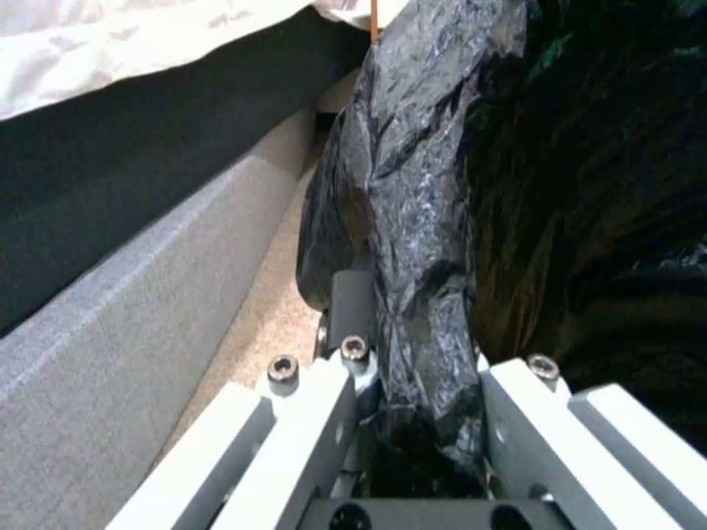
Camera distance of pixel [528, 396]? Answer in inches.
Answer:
3 inches
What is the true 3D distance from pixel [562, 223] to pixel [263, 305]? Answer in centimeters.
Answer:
47 centimeters
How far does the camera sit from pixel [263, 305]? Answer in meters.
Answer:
0.58 meters
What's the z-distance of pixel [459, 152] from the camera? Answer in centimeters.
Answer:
10 centimeters
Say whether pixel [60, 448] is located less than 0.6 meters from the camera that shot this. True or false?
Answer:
True
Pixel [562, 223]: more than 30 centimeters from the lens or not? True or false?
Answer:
False
